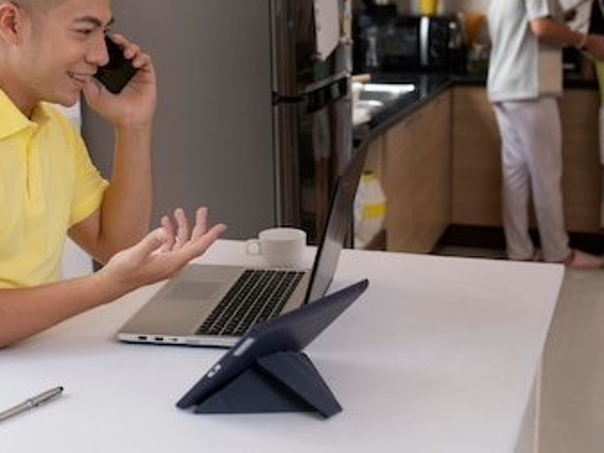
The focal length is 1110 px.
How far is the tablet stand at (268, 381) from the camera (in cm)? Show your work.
Endpoints: (196, 404), (342, 410)
Actual span: about 18.7 cm
Apparent span = sqrt((342 - 196)^2 + (410 - 404)^2) = 146 px
Depth = focal length * actual span / apparent span = 1110 * 18.7 / 146 = 142.2 cm
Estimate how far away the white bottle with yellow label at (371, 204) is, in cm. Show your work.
Endpoints: (368, 170), (367, 247)
Actual span: about 26.0 cm
Apparent span = sqrt((368 - 367)^2 + (247 - 170)^2) = 77 px
Depth = focal length * actual span / apparent span = 1110 * 26.0 / 77 = 374.8 cm
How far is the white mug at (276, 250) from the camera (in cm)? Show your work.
Endpoints: (246, 247), (306, 247)
Actual span: about 11.0 cm
Apparent span = 306 - 246 = 60 px
Depth = focal length * actual span / apparent span = 1110 * 11.0 / 60 = 203.5 cm
